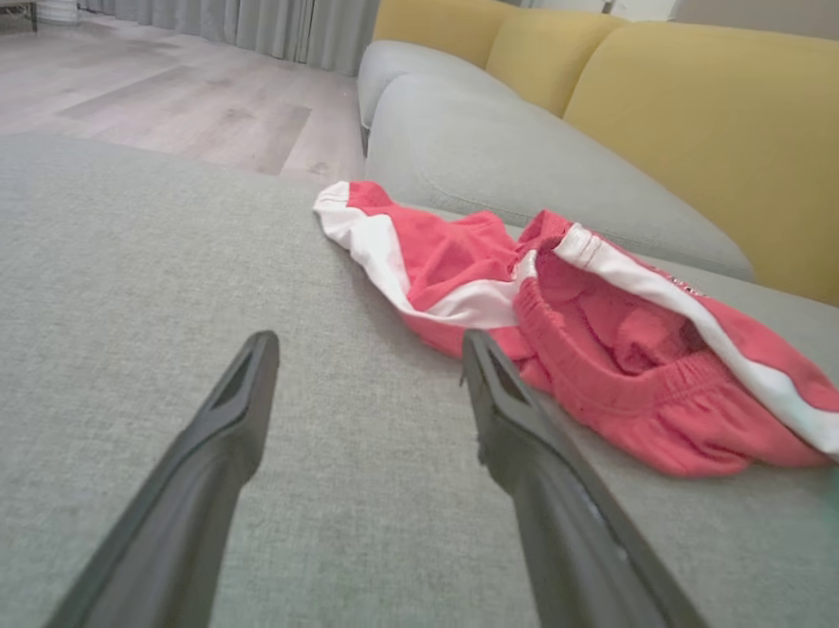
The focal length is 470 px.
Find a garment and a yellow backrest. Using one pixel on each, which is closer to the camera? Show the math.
Garment: at (656, 364), depth ≈ 21.9 cm
Yellow backrest: at (804, 134), depth ≈ 70.3 cm
Compare the depths: 21.9 < 70.3
Closer to the camera: garment
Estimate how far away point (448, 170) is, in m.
0.655
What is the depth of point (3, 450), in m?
0.148
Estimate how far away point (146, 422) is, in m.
0.167
